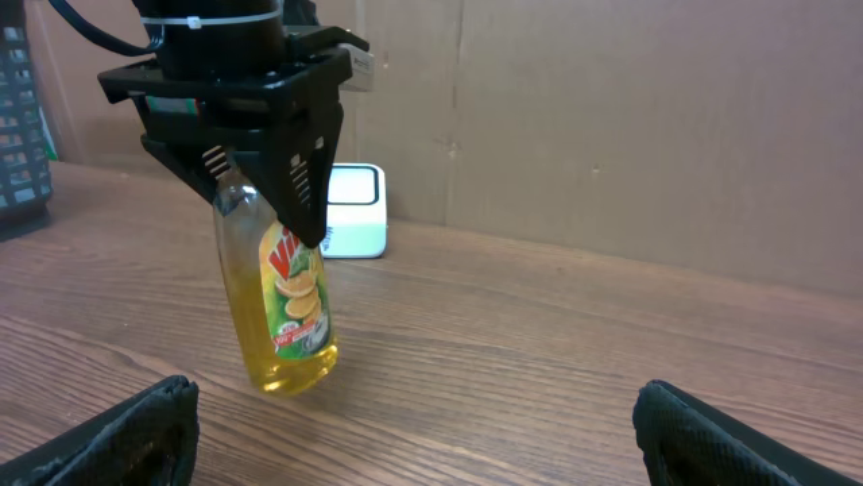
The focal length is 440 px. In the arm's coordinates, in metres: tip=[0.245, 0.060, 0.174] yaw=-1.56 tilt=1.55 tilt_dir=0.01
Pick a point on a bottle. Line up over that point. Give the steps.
Bottle: at (274, 274)
Going straight down, the gripper lands: below the image
Gap right in the image: about -0.083 m
Gap up in the image: about 0.137 m
Image right, in the arm's axes = (cos(yaw), sin(yaw)) = (cos(-1.56), sin(-1.56)) = (0.011, -1.000)
Image up, in the arm's axes = (-sin(yaw), cos(yaw)) = (1.000, 0.011)
Move = gap right * image right + gap up * image up = -0.083 * (0.011, -1.000) + 0.137 * (1.000, 0.011) = (0.136, 0.085) m
New position = tip + move = (0.245, 0.060) + (0.136, 0.085) = (0.381, 0.145) m
Length of the move = sqrt(0.136^2 + 0.085^2) = 0.160 m
Lined up before the move (within 0.02 m)? 0.160 >= 0.02, so no
